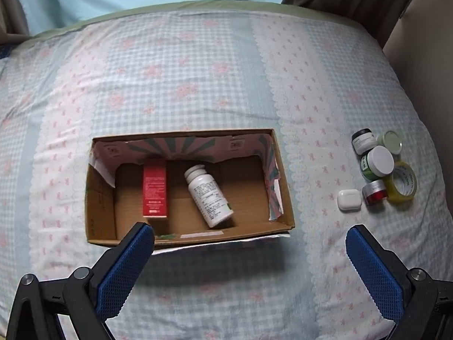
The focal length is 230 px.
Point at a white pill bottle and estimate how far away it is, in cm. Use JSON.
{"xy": [208, 199], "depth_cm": 37.1}
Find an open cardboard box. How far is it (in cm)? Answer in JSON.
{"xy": [101, 208], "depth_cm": 31.9}
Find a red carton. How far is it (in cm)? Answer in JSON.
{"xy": [155, 189], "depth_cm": 36.4}
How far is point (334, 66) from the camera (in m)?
0.599
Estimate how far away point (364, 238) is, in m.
0.093
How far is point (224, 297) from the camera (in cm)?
34.6
